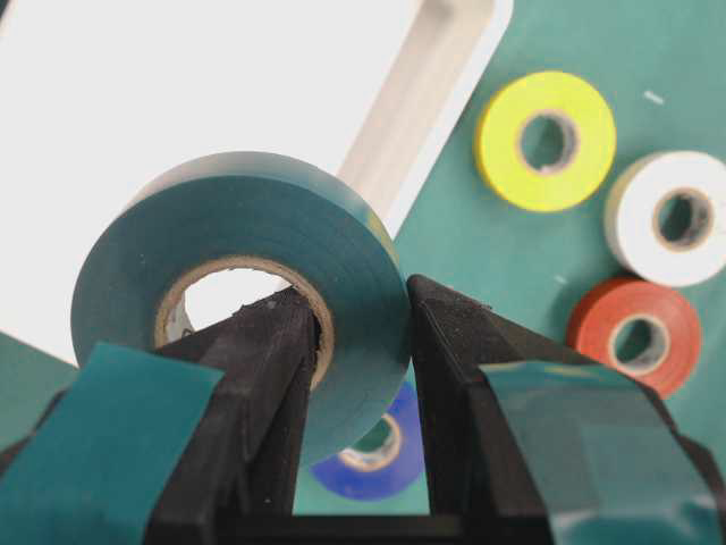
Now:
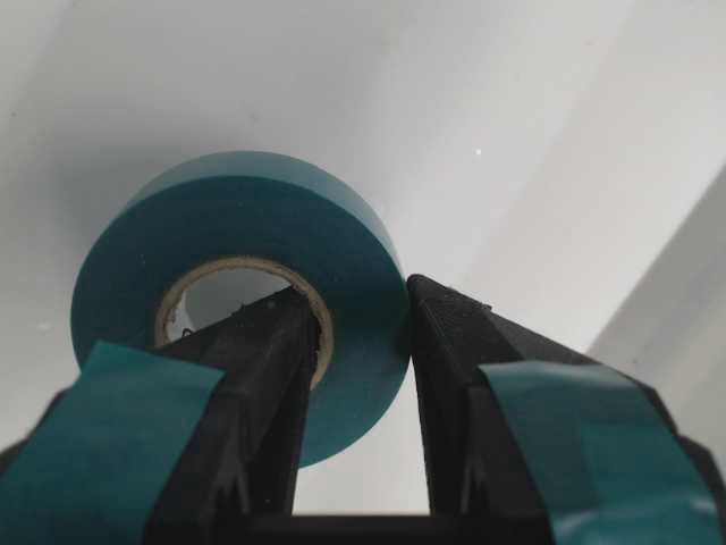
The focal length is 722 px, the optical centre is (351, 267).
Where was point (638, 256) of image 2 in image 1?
[342, 141]
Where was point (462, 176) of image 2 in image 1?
[257, 108]
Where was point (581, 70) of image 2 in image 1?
[302, 60]
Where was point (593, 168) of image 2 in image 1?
[315, 102]
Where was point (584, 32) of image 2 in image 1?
[301, 44]
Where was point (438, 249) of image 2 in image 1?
[251, 142]
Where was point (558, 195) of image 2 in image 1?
[301, 115]
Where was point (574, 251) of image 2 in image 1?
[312, 140]
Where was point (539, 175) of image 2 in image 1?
[291, 106]
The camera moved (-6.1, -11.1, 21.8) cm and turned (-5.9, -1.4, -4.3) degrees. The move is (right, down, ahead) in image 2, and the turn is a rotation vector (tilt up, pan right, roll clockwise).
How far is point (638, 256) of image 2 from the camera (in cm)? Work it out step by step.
Same point in image 1: (342, 141)
Lens distortion: small
Without the rotation = (342, 141) rotated by (5.9, 1.4, 4.3) degrees = (372, 63)
Shift in x = 372 - 638 = -266 px
Pixels from centre = 372 - 351 = 21 px
Depth = (focal length * move right - pixels from centre * move ahead) / shift = (722 * (-6.1) - 21 * 21.8) / (-266) = (-4404.2 - 457.8) / (-266) = -4862 / (-266) = 18.3 cm
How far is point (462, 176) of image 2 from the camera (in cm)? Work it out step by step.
Same point in image 1: (257, 108)
Lens distortion: small
Without the rotation = (257, 108) rotated by (5.9, 1.4, 4.3) degrees = (288, 22)
Shift in x = 288 - 462 = -174 px
Pixels from centre = 288 - 351 = -63 px
Depth = (focal length * move right - pixels from centre * move ahead) / shift = (722 * (-6.1) - (-63) * 21.8) / (-174) = (-4404.2 - (-1373.4)) / (-174) = -3030.8 / (-174) = 17.4 cm
